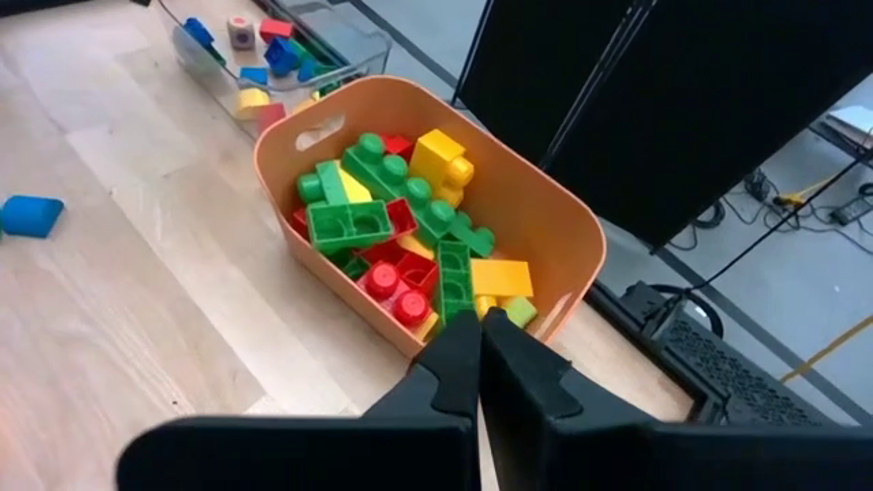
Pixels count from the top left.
Before the grasp: does the yellow block at column 501, row 277 fit within a 2.9 in grip aperture? (Y/N)
Y
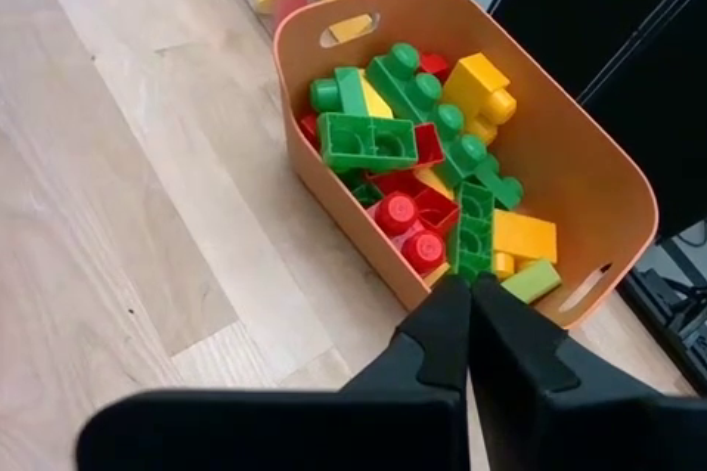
Before the grasp: does the big yellow block at column 526, row 235 fit within a 2.8 in grip aperture? (Y/N)
Y
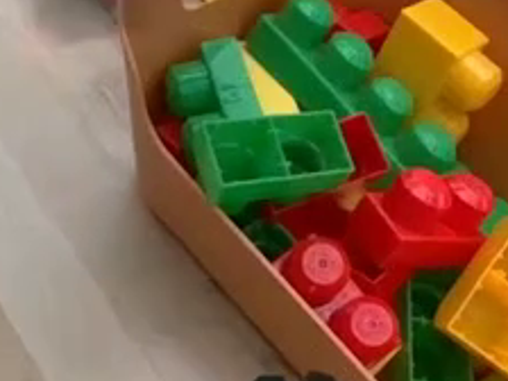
Before the grasp: does the green brick at column 268, row 157 fit within a 0.79 in grip aperture? (Y/N)
N
